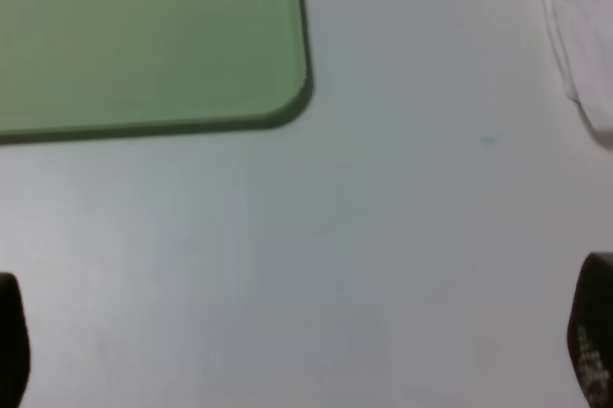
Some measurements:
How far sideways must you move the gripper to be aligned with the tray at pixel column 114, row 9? Left 10.5cm.
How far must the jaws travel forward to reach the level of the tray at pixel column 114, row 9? 33.2cm.
